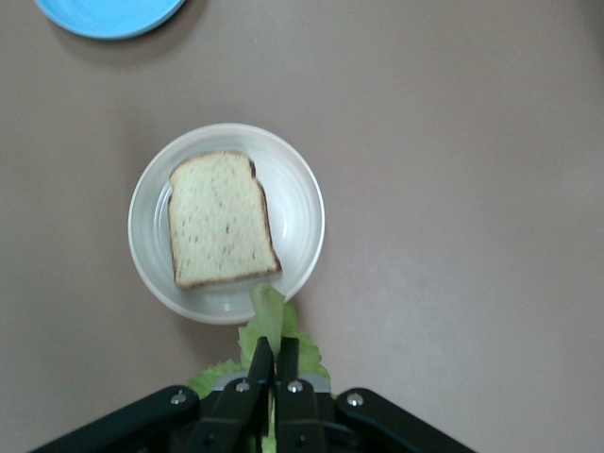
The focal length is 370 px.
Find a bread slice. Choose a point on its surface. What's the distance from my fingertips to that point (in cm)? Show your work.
Where the fingertips would meet: at (280, 361), depth: about 16.4 cm
Bread slice: at (221, 241), depth: about 37.0 cm
Forward = object depth - fingertip depth = 37.0 - 16.4 = 20.6 cm
Right of the fingertips: about -7.3 cm
Down from the fingertips: about -4.7 cm
Distance = sqrt(forward^2 + right^2 + down^2) = sqrt(20.6^2 + (-7.3)^2 + (-4.7)^2) = 22.4 cm
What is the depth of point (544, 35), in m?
0.40
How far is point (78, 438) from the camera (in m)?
0.09
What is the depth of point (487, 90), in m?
0.39
